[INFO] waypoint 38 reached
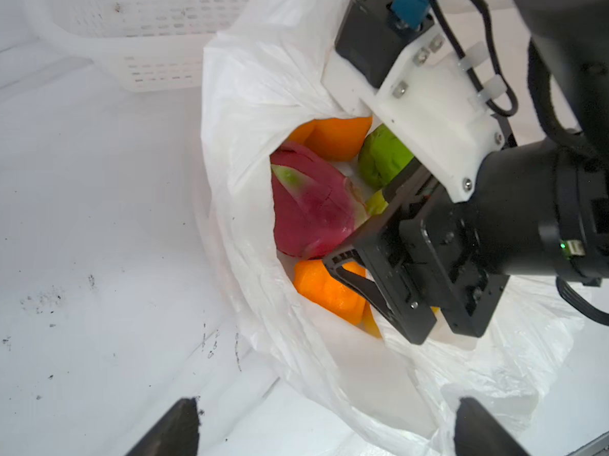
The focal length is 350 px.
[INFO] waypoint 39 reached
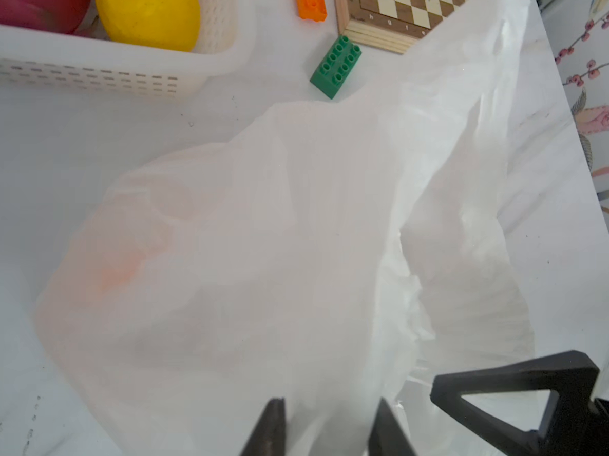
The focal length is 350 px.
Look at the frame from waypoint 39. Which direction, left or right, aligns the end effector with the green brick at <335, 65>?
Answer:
right
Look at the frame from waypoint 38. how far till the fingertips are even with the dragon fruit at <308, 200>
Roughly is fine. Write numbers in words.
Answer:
eight inches
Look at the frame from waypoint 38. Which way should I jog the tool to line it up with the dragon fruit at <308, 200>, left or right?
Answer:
left
